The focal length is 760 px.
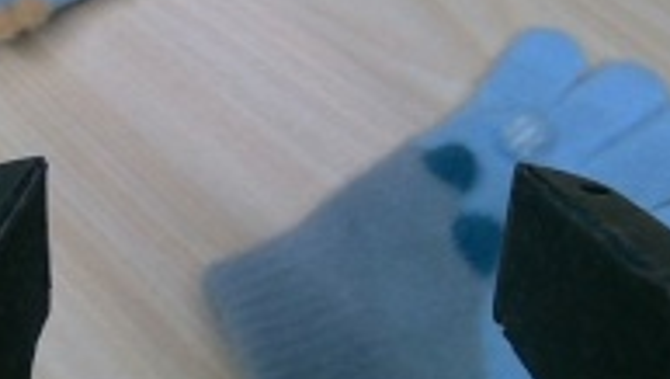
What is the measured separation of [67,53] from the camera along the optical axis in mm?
201

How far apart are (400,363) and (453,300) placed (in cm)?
1.8

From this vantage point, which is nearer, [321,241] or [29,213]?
[29,213]

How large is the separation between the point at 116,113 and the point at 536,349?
134 millimetres

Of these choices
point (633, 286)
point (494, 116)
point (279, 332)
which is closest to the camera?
point (633, 286)

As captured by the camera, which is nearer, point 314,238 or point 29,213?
point 29,213

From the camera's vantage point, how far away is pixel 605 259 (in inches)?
3.34

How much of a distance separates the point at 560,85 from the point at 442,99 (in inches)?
1.13

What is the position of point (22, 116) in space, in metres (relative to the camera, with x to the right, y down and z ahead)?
(-0.085, -0.020, 0.194)

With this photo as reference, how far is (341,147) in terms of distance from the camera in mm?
198

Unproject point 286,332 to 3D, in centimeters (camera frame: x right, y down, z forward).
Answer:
(-1.1, 3.1, 16.6)

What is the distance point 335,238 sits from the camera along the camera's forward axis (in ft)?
0.574

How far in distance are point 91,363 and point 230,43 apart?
9.2 cm

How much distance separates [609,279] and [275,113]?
12.7cm

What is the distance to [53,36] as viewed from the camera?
20.3 cm

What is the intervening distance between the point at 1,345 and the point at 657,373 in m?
0.064

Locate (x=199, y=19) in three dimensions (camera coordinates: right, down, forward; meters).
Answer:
(-0.038, -0.048, 0.208)

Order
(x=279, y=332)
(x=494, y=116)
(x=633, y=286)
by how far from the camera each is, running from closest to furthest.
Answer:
(x=633, y=286) → (x=279, y=332) → (x=494, y=116)

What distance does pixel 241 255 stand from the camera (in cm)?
17.3

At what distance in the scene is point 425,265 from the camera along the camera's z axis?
173mm

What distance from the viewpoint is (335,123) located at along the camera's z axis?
0.657 ft

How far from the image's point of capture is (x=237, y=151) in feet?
0.641

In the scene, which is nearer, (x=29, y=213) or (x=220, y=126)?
(x=29, y=213)
